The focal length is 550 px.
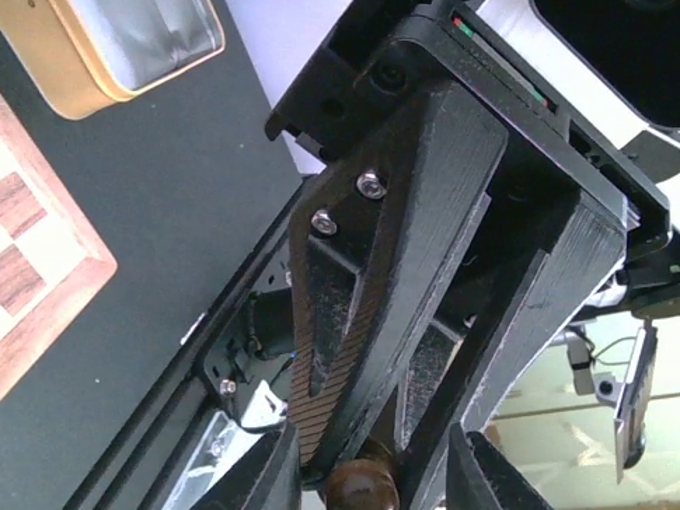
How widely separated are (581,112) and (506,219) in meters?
0.03

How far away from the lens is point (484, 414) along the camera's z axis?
0.342 feet

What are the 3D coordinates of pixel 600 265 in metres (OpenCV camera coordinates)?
(0.059, 0.002, 0.121)

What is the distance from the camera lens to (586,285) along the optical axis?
118 mm

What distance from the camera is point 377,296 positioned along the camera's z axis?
3.99 inches

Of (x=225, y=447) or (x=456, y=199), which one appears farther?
(x=225, y=447)

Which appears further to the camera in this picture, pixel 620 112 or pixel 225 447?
pixel 225 447

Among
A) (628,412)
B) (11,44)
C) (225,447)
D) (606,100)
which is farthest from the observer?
(628,412)

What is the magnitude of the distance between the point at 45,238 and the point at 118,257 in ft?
0.28

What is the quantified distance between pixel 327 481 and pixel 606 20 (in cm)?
9.3

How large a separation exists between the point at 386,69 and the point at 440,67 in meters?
0.01

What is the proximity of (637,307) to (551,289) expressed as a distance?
353 millimetres

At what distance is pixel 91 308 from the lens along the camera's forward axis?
37.5 centimetres

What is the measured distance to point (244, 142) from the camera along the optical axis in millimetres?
618

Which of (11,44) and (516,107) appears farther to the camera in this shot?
(11,44)

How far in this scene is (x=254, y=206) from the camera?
0.61m

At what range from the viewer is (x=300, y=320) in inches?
5.09

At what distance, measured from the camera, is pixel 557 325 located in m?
0.11

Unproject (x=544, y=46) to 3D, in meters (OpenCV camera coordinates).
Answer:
(0.048, -0.049, 0.126)

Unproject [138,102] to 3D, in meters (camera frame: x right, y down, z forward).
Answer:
(-0.167, -0.126, 0.467)

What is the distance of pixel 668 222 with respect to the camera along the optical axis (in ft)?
0.47

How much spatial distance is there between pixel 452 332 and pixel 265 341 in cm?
38.2

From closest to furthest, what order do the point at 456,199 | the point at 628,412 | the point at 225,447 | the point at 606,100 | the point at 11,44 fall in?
the point at 456,199 → the point at 606,100 → the point at 11,44 → the point at 225,447 → the point at 628,412
